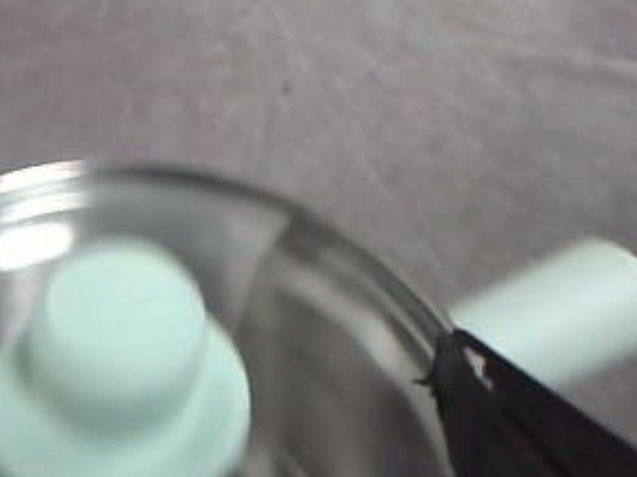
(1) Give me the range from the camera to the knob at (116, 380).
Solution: 17.1 centimetres
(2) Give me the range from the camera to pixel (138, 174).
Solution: 26.3 centimetres
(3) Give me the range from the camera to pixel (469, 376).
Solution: 11.0 centimetres
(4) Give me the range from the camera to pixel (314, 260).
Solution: 25.8 centimetres
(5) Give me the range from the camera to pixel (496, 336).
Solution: 27.1 centimetres
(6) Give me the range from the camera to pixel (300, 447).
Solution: 25.6 centimetres
